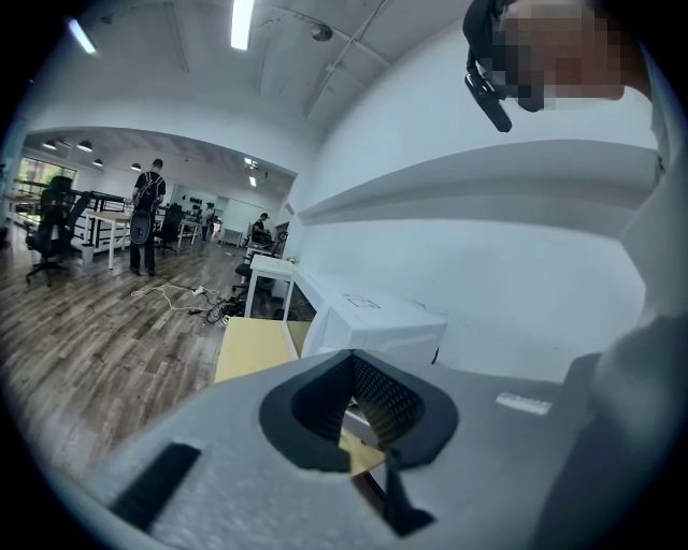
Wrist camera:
<question>Relative to the camera, is the spot at pixel column 382, row 208 nearer than the spot at pixel column 275, row 323?</question>
<answer>no</answer>
<question>How much distance separates the camera from the spot at pixel column 361, row 307 (centimetres)? Leave out the unit.</question>
<answer>31.4</answer>
<question>So how far away from us is the spot at pixel column 460, row 288 in this picture (centimetres)? Leave out the unit.</question>
<answer>47.0</answer>
<question>Is it the case that the spot at pixel column 303, row 245 lies farther from the camera than the spot at pixel column 261, row 249?</question>
<answer>no</answer>
<question>Distance of the spot at pixel column 254, row 212 from the lens (centimetres)? Leave out the unit.</question>
<answer>415.7</answer>
<question>The spot at pixel column 261, row 249 from the spot at pixel column 460, row 288, distance (centimetres)? Leave out the unit.</question>
<answer>290.3</answer>
<question>how far away is the spot at pixel column 382, row 208 from the spot at pixel column 361, row 307
(in centimetres) Leave out the unit.</question>
<answer>75.1</answer>
